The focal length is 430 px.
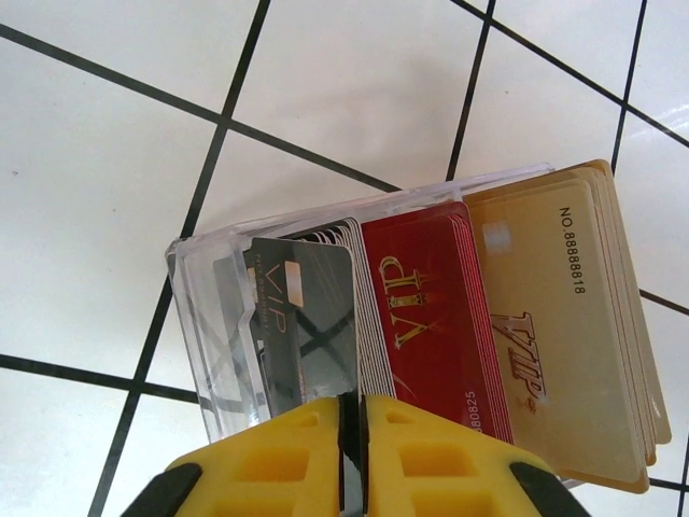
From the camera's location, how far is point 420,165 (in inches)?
7.45

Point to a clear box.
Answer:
(199, 312)

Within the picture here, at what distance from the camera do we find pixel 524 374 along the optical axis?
0.430 feet

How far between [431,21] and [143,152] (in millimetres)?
140

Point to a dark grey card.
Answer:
[307,312]

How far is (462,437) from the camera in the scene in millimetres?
70

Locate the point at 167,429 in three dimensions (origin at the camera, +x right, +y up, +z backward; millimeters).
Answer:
(-62, -58, -148)

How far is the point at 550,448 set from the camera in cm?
12.9

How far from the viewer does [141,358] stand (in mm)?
146

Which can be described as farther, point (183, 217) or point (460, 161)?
point (460, 161)

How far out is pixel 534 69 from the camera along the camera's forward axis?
0.709ft

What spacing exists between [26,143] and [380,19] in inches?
5.71

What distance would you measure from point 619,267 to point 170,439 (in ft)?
0.504

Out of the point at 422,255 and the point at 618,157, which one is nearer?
the point at 422,255

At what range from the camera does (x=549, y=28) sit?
0.221m

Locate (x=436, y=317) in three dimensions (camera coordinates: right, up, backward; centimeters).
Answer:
(2.7, -1.6, -12.5)

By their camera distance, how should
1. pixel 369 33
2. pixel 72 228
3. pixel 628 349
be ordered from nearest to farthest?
1. pixel 628 349
2. pixel 72 228
3. pixel 369 33

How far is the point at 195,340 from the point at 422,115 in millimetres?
135

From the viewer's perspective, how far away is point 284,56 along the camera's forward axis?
0.552 feet
